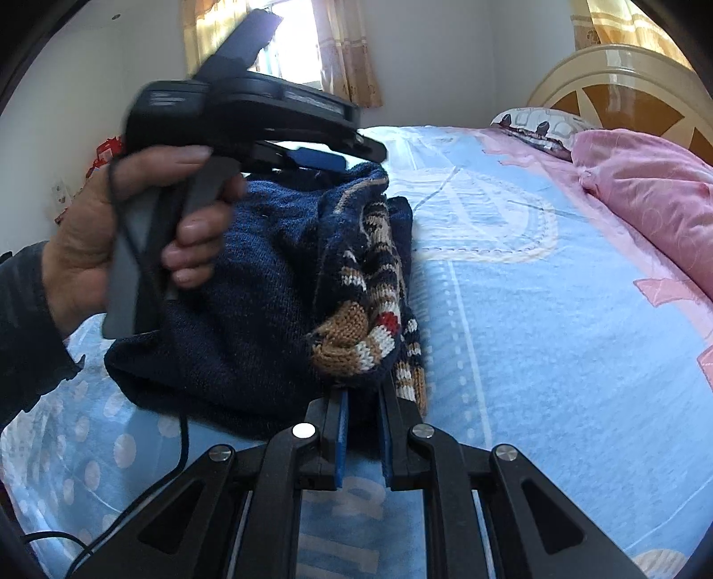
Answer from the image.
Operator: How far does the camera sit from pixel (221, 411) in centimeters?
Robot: 14.3 centimetres
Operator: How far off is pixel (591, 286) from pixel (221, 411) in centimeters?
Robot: 31.9 centimetres
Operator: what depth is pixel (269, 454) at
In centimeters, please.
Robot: 6.3 centimetres
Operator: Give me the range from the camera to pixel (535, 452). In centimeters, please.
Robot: 10.5 centimetres
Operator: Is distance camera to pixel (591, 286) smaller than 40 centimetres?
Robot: yes
